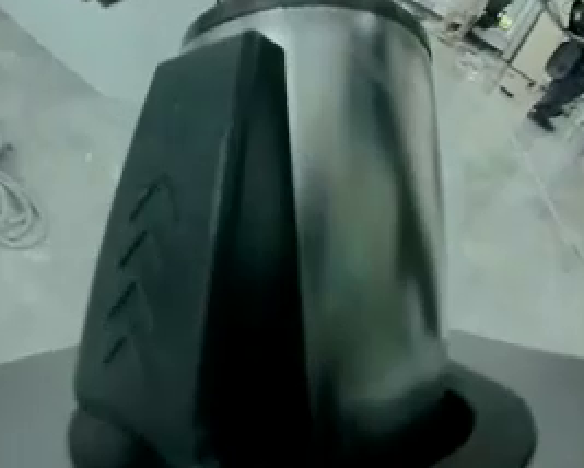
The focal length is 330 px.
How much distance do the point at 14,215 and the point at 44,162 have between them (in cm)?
10.8

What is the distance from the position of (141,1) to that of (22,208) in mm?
368

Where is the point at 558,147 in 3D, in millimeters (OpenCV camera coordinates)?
(1723, -466, 1745)

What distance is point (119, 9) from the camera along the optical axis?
0.43m

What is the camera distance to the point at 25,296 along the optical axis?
322 mm

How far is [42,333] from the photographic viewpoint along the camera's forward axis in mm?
312

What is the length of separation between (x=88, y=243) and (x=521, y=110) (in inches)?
104.00

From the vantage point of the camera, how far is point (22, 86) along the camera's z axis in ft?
1.57

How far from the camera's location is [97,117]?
51.6 cm

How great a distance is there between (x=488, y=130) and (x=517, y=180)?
378 millimetres

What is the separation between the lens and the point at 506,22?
11.732 ft

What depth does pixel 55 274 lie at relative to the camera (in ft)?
1.15

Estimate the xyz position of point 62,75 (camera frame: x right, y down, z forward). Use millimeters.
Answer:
(-472, -297, 538)

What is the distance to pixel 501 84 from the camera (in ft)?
7.56

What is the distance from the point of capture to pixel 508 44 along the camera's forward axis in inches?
147.23

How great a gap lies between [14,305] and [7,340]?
0.04 metres

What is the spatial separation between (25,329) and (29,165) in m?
0.25

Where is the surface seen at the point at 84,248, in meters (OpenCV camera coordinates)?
(-0.258, 0.028, 0.385)
